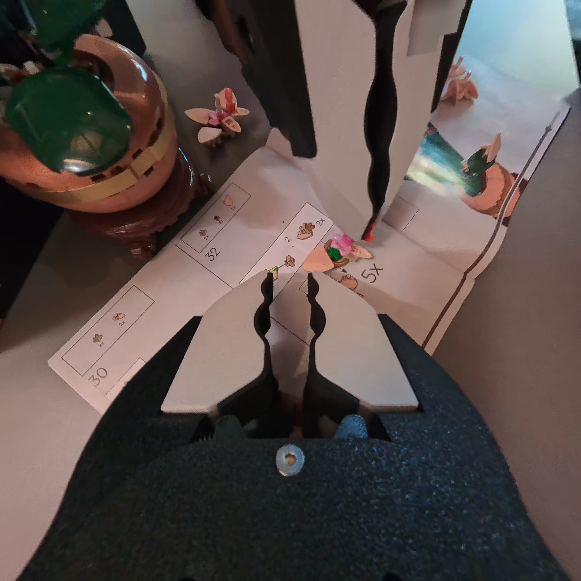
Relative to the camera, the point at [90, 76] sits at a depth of 85 millimetres.
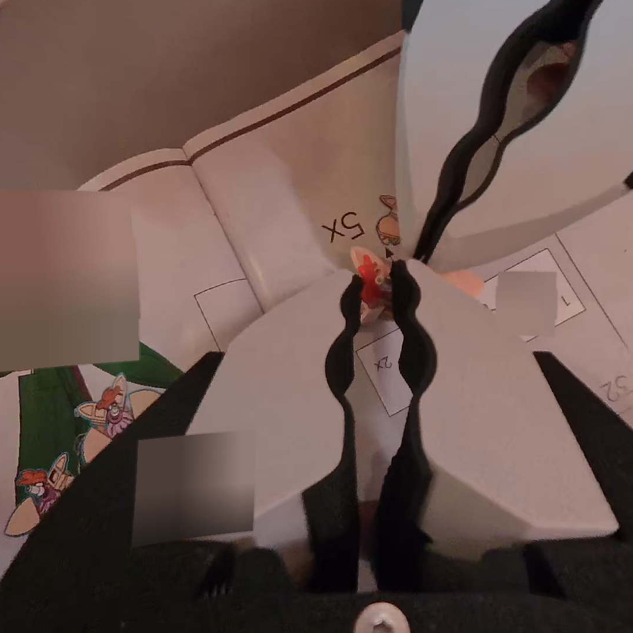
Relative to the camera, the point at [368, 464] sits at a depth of 154 millimetres.
